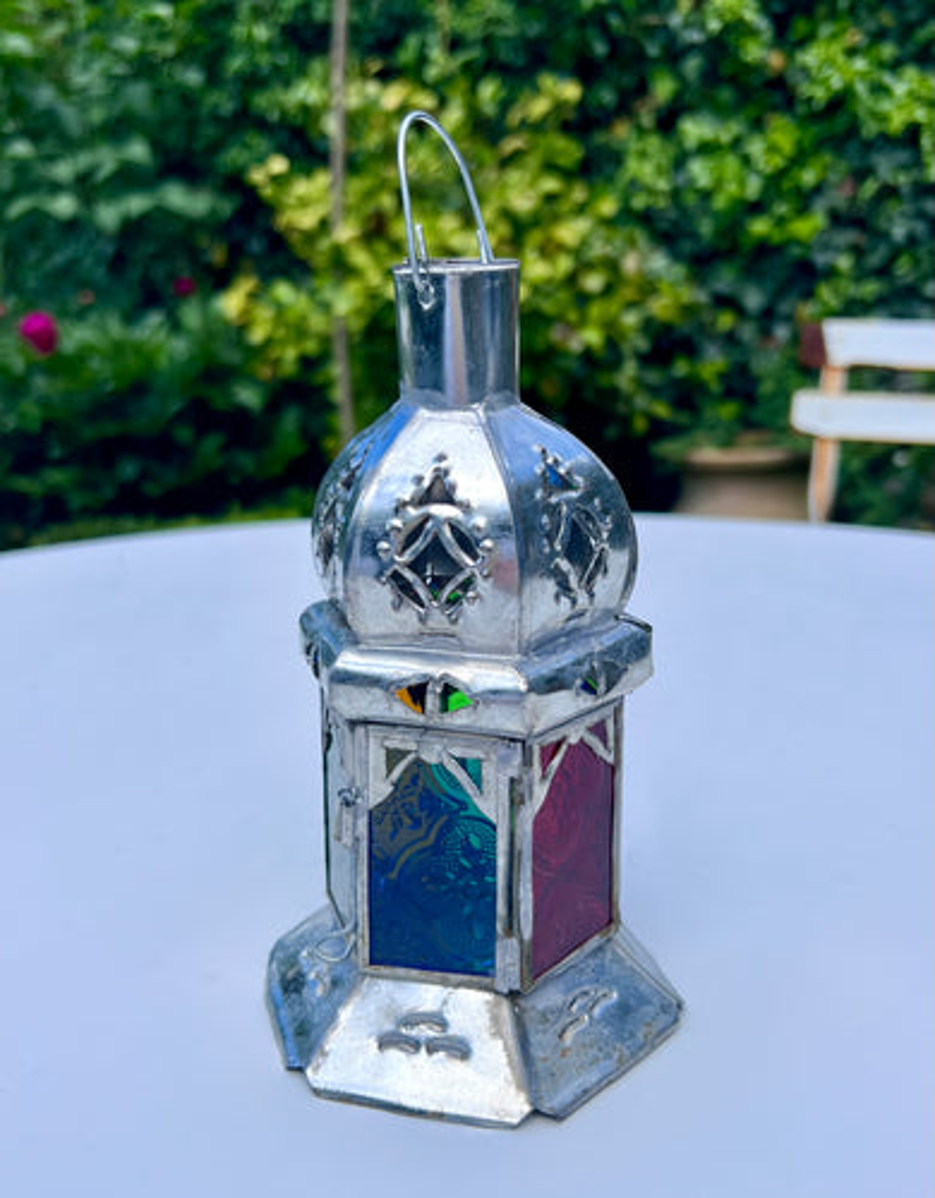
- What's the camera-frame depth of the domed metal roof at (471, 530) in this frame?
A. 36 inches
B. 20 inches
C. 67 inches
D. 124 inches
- B
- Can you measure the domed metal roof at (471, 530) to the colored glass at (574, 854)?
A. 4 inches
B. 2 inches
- A
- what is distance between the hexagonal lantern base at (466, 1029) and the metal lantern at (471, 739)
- 3 inches
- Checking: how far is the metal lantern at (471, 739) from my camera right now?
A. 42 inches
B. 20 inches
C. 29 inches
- B
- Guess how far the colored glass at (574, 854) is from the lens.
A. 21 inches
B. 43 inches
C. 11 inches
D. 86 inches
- A
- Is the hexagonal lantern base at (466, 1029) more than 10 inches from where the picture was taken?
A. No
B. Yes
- B
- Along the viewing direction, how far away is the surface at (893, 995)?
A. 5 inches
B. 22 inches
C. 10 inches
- B
